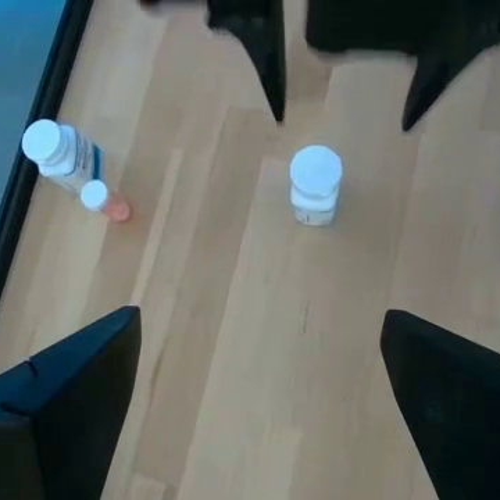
If a person has spotted the white bottle @ (65, 154), is looking leftward in the picture the right advice for finding the small white-capped medicine bottle @ (315, 167)?

no

Numbering the items starting from the image's right edge, which gets number 1, the small white-capped medicine bottle @ (315, 167) or the white bottle @ (65, 154)?

the small white-capped medicine bottle

Fill the blank with left or right so the sentence is correct for the camera view: 'The gripper is not to the ___ of the pink bottle @ (104, 202).'

left

For the shortest reach from an image edge to the pink bottle @ (104, 202), should the arm enter from the left or right edge?

left

